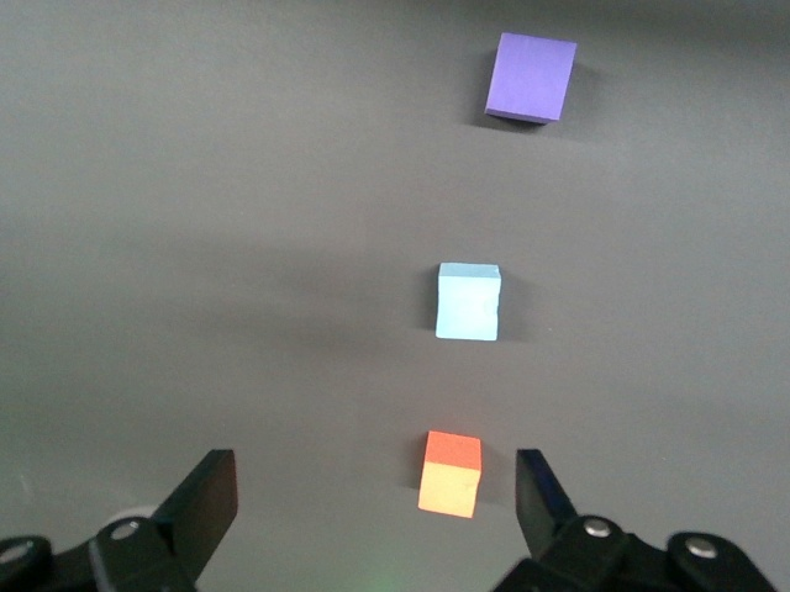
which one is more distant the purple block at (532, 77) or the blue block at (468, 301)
The blue block.
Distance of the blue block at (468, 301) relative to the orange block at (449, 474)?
19.4 cm.
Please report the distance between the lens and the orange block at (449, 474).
50.8 cm.
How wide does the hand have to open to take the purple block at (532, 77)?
6.3 cm.
